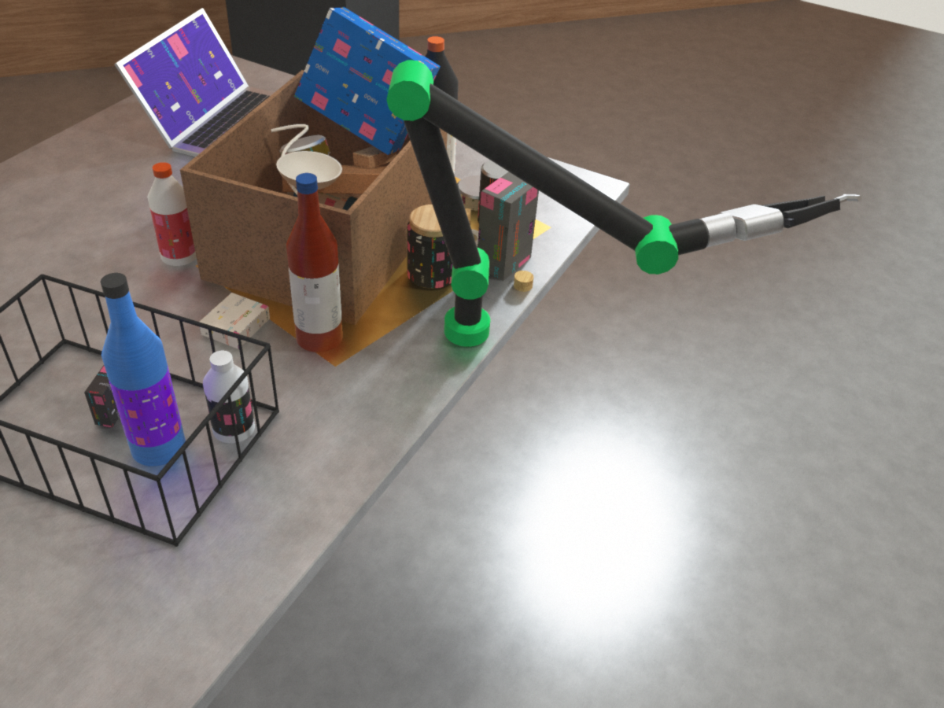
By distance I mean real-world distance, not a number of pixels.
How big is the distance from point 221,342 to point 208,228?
19.4 centimetres

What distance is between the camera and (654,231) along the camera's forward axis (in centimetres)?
124.6

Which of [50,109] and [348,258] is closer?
[348,258]

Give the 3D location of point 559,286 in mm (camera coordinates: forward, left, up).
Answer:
(3161, -307, 235)

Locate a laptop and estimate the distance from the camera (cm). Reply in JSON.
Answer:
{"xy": [189, 85], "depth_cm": 195.1}

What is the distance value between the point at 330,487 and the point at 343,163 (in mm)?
794

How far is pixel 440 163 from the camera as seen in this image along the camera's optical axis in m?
1.28

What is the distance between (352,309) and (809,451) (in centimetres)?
169.0

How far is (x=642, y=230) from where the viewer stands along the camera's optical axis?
124.6cm

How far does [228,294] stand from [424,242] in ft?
1.15

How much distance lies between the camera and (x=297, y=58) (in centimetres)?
358.5

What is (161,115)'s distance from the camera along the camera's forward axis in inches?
73.75

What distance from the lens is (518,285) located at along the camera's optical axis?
5.255 ft

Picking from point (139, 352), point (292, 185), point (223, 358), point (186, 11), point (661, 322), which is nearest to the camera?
point (139, 352)

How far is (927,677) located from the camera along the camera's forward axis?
212.8 centimetres

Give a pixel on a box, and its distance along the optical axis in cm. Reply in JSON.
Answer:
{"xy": [236, 318], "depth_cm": 146.9}

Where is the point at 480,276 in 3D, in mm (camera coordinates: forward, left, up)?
(1395, -13, 120)

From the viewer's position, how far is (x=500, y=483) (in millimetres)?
2495

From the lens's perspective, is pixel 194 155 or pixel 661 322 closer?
pixel 194 155
